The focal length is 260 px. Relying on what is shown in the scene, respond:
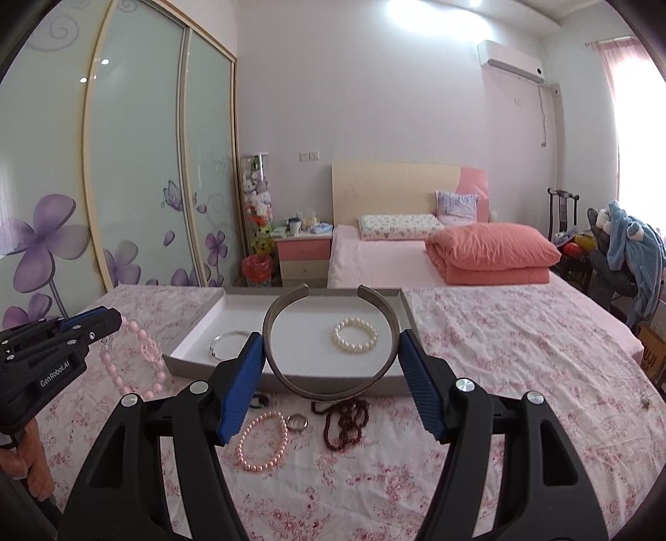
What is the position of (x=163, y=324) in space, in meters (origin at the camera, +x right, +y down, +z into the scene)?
(-0.307, 0.099, 0.385)

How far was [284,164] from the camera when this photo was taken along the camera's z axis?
214.0cm

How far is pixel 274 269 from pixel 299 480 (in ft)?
7.094

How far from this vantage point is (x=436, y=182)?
2054 millimetres

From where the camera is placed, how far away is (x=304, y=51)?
1.723 meters

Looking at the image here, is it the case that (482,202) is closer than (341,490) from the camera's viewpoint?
No

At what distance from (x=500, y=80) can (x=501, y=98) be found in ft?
0.782

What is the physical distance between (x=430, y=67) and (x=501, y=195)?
1.441 m

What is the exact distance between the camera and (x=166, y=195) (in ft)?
4.043

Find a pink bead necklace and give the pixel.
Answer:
[137,362]

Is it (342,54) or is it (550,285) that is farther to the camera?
(342,54)

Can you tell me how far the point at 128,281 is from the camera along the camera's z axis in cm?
94.7

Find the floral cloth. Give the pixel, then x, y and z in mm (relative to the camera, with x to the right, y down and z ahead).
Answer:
(499, 333), at (255, 97, 324)

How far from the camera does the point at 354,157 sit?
209.3 cm

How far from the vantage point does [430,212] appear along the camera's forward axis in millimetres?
2135

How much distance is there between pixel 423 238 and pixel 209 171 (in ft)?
5.516

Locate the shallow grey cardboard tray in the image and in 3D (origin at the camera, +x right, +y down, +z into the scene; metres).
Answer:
[195,367], at (-0.163, 0.116, 0.258)

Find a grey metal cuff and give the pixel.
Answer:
[291, 383]

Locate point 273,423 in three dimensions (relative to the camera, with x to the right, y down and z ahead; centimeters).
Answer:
(-6.0, 15.5, 22.1)

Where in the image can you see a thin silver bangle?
(227, 339)

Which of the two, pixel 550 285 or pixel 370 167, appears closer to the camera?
pixel 550 285

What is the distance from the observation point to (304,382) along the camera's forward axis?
0.246m

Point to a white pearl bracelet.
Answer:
(356, 335)
